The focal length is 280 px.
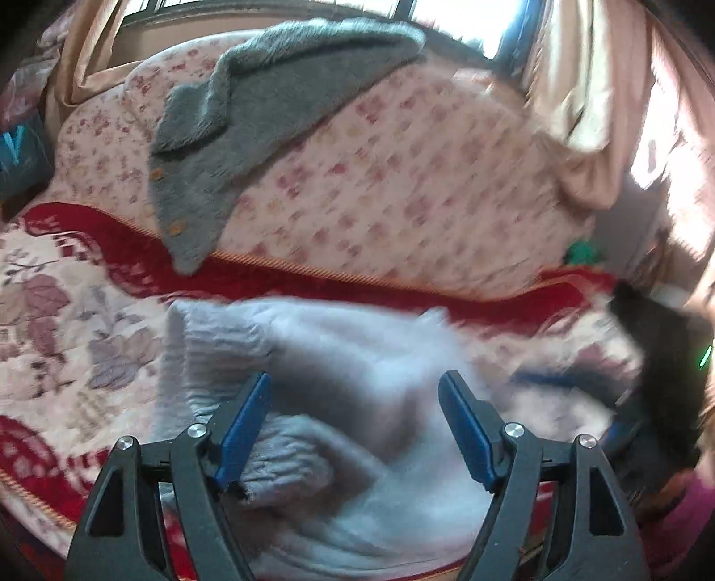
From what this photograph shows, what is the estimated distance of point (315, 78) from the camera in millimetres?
395

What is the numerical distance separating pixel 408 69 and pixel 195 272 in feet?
2.032

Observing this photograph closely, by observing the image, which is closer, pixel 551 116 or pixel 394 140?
pixel 394 140

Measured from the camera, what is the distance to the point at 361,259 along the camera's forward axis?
20.75 inches

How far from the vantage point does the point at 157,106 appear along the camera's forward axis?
349 mm

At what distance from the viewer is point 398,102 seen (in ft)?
1.528

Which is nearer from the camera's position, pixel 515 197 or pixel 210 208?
pixel 210 208

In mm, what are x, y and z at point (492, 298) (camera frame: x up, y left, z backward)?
(6, -346, -633)

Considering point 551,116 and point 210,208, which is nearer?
point 210,208

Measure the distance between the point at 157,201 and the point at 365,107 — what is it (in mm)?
449

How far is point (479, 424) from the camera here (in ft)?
0.251

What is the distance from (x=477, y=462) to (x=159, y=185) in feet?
1.916

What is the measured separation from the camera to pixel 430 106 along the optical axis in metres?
0.481

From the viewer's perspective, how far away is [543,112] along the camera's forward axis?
0.607m

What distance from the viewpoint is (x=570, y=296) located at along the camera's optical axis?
1.844ft

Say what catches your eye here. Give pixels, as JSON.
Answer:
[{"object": "red floral sofa cover", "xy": [67, 322]}, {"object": "grey pants", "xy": [339, 402]}]

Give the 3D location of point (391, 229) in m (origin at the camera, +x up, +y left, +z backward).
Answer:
(0.143, -0.071, -0.535)

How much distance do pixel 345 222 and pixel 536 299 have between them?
523mm
